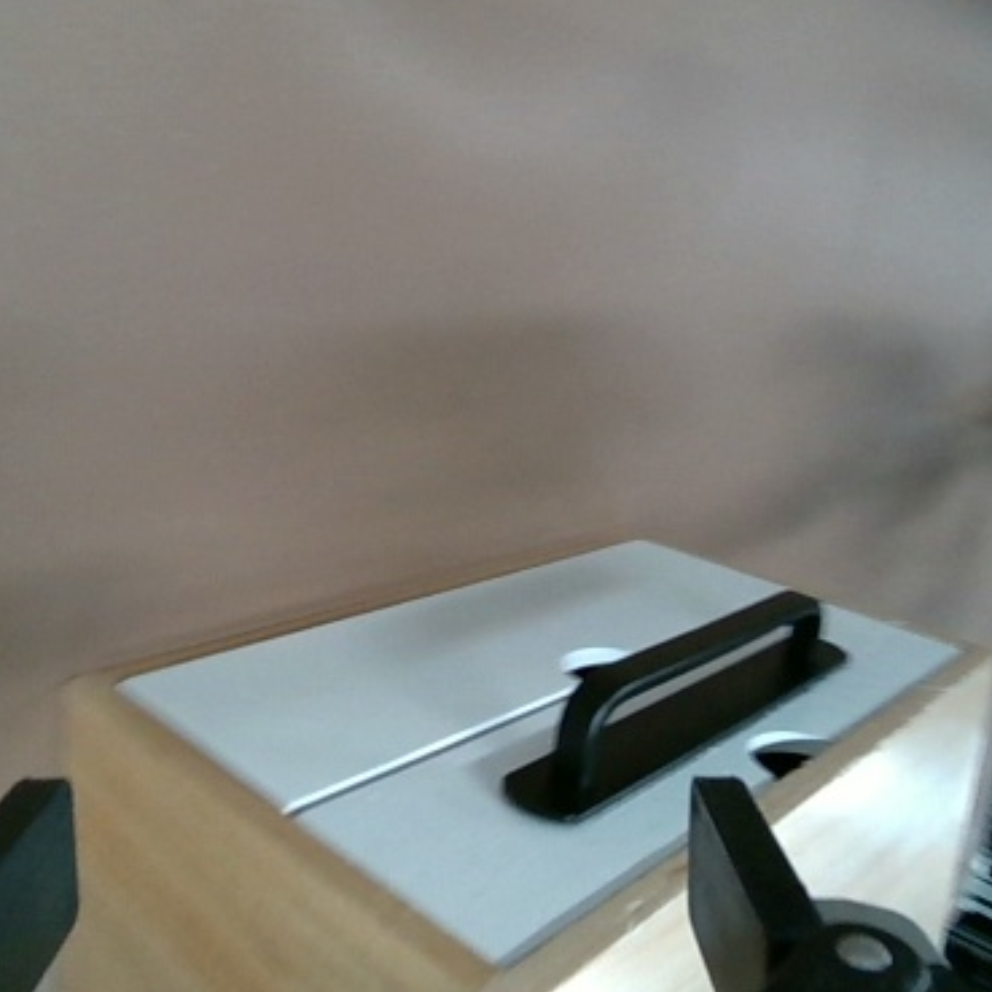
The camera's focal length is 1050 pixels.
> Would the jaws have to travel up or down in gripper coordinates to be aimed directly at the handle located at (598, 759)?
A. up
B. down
B
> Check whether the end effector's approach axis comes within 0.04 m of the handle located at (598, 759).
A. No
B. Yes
A
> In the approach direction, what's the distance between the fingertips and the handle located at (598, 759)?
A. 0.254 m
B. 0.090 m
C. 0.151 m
C
